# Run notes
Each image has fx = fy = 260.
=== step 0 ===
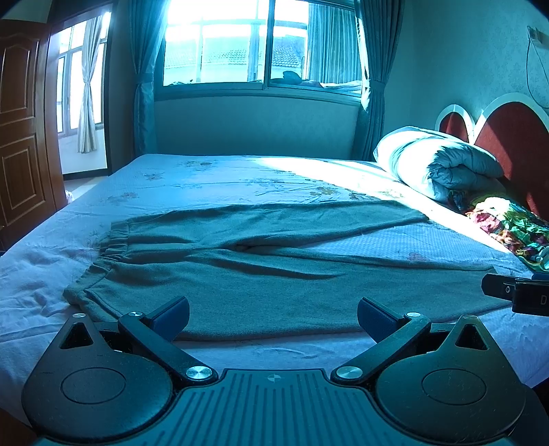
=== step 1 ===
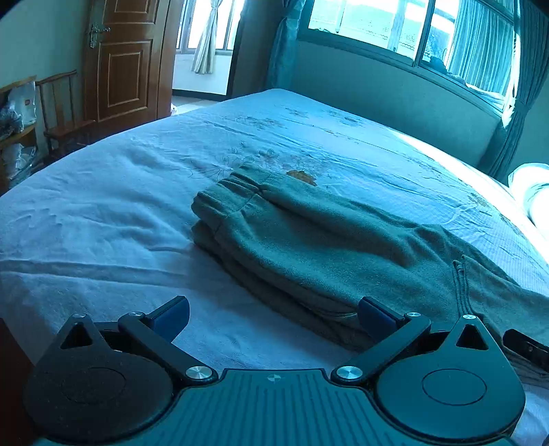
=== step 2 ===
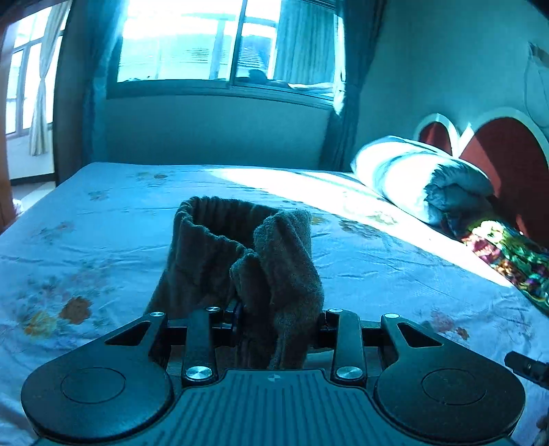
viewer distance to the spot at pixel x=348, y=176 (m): 1.32
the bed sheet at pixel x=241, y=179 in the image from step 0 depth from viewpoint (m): 0.95
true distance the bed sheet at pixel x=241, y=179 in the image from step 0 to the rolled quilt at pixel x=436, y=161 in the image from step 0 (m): 0.78
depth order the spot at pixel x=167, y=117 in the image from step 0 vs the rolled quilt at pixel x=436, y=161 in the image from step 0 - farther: spot at pixel x=167, y=117 in the image from step 0
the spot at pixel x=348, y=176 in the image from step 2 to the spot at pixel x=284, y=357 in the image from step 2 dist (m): 1.33
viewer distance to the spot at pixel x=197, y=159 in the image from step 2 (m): 1.54
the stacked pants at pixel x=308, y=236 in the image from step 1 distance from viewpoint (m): 0.28
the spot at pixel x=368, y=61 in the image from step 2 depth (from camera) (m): 1.46
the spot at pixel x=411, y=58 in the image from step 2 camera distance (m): 1.35
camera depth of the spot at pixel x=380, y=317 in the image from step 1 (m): 0.11
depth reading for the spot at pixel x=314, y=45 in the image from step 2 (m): 1.59
